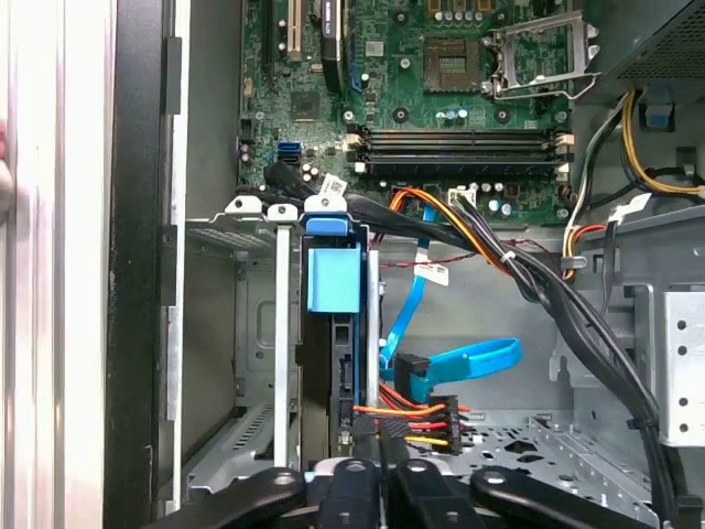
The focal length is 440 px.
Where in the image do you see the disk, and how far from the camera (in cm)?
[333,332], 18.3 cm

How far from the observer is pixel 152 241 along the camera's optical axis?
0.166 metres

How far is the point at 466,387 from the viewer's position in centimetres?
33.3

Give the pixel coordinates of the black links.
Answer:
[351,493]

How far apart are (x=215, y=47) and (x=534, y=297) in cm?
24.5

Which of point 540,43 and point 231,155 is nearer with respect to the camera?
point 231,155

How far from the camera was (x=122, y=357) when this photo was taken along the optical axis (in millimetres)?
164

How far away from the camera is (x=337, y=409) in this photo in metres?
0.183

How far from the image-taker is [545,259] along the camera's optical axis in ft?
1.056

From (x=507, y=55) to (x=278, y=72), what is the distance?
0.556 ft

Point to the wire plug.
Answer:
(447, 418)

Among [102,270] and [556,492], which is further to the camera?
[102,270]

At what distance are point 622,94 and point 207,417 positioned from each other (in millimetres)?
357

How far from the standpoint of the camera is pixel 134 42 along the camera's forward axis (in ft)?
0.553

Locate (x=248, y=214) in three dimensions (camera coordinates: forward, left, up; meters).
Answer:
(0.184, 0.043, 0.023)

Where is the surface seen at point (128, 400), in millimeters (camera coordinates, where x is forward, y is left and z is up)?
(164, 84, -49)

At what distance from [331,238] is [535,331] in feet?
0.723

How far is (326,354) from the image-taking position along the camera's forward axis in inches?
7.23

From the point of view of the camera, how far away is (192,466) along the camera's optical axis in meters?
0.202
